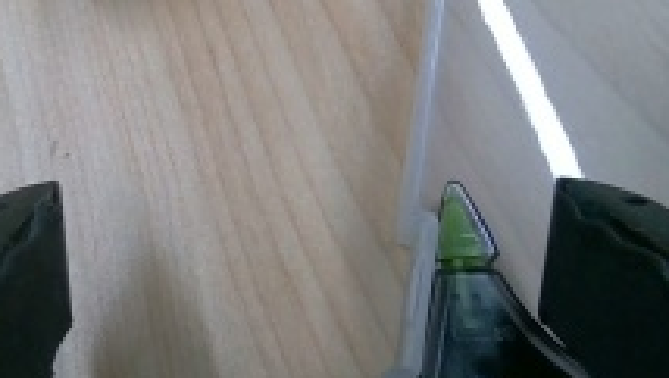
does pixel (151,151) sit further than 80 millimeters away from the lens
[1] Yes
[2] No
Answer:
1
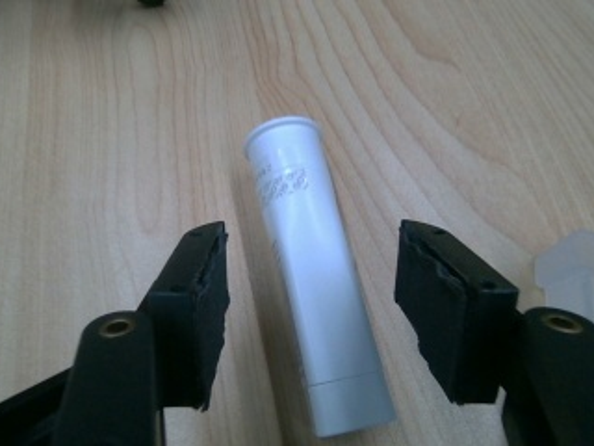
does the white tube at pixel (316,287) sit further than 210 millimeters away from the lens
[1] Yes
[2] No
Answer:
2
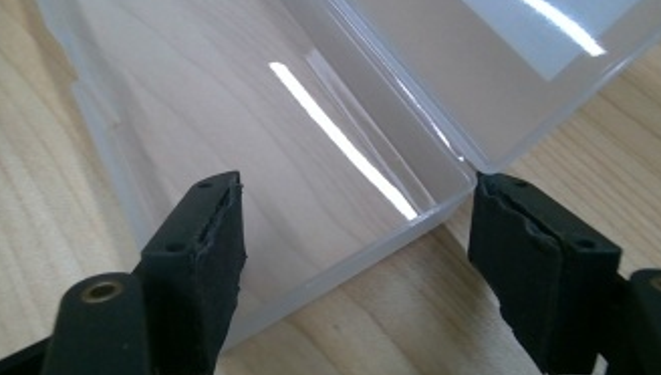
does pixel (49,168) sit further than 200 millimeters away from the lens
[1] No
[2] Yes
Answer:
1
